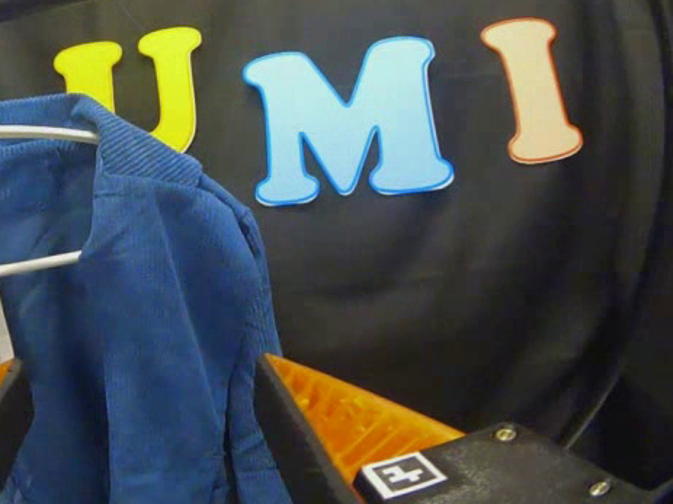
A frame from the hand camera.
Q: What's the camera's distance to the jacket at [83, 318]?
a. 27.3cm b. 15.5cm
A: a. 27.3cm
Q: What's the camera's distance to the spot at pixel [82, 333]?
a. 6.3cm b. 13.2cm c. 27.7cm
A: c. 27.7cm
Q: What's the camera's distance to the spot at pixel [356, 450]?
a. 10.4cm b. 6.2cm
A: a. 10.4cm
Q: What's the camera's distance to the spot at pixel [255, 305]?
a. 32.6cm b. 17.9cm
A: a. 32.6cm
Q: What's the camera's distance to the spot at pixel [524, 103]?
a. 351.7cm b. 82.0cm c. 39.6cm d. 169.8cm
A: b. 82.0cm
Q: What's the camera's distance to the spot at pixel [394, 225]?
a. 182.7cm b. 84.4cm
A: b. 84.4cm
